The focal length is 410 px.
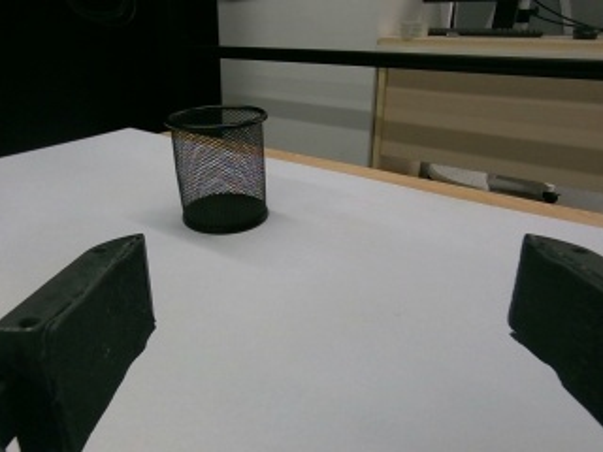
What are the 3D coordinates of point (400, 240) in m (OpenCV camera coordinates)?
(0.086, 0.012, 0.358)

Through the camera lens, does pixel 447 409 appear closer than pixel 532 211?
Yes

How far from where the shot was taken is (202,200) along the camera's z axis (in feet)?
1.165

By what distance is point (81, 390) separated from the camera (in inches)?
2.62

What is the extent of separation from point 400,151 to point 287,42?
0.611m

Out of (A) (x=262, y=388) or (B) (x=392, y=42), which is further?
(B) (x=392, y=42)

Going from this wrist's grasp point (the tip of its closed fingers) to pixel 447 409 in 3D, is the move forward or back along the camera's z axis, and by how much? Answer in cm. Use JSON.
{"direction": "forward", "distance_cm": 8.9}

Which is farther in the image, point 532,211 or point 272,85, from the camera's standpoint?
point 272,85

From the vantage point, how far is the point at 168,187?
46.8 centimetres

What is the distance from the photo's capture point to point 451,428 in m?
0.192

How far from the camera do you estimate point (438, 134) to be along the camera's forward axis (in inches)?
57.61

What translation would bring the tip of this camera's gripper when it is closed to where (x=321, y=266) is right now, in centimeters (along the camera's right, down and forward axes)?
(0.9, 2.5, 20.7)

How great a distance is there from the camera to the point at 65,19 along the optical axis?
102.6cm

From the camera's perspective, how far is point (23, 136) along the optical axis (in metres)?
0.994

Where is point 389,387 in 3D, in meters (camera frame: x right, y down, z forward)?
(0.046, 0.084, 0.214)

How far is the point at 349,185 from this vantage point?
0.475m

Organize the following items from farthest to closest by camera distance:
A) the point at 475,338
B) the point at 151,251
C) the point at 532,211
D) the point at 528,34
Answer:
the point at 528,34, the point at 532,211, the point at 151,251, the point at 475,338

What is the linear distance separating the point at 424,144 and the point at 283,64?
65.0 cm

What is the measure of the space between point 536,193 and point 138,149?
1935 mm

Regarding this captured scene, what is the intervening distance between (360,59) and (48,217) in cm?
99.8

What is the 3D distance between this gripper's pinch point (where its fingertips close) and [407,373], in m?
0.142

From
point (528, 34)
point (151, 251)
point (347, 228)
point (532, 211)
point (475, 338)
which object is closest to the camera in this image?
point (475, 338)

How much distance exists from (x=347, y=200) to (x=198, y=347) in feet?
0.811

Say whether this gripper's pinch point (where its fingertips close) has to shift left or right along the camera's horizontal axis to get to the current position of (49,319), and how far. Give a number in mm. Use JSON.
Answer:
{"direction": "left", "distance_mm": 44}

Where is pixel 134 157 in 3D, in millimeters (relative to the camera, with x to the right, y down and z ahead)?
(-235, -97, 570)

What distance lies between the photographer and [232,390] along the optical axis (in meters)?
0.211

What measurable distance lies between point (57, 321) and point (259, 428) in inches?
6.06
